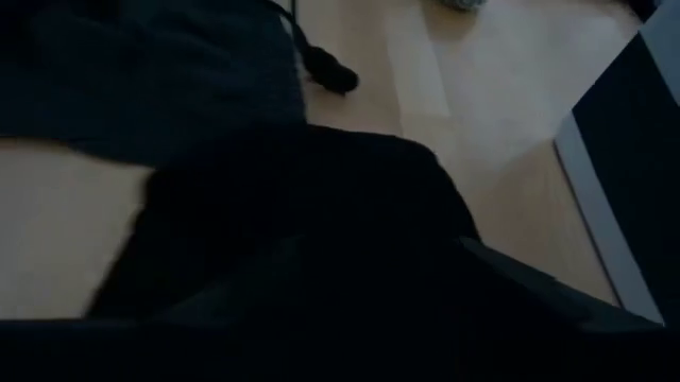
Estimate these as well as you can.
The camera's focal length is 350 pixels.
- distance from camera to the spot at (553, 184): 262 mm
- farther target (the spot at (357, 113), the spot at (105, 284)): the spot at (357, 113)
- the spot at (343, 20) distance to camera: 312 mm
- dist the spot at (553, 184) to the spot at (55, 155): 336 mm
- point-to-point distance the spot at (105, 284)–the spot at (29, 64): 141 mm
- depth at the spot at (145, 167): 207 mm
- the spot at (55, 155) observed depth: 201 mm
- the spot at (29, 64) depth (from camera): 200 mm
